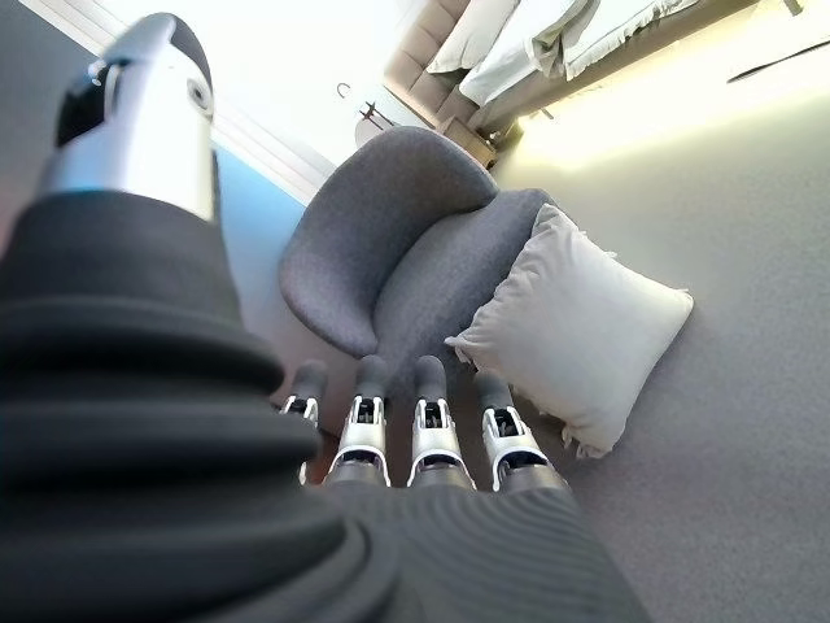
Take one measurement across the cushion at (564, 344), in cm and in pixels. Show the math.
Physical span ≈ 31.9 cm
Edges: (527, 396), (622, 266)
Apparent span = √((622 - 527)² + (396 - 266)²) = 161 px
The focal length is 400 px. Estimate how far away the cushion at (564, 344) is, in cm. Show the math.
Distance = focal length · physical span / apparent span = 400 · 31.9 / 161 = 79.3 cm
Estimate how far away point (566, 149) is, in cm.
159.6
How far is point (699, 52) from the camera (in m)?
1.172
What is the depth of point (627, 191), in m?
1.181
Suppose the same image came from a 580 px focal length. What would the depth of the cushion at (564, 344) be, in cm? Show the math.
Distance = focal length · physical span / apparent span = 580 · 31.9 / 161 = 114.9 cm
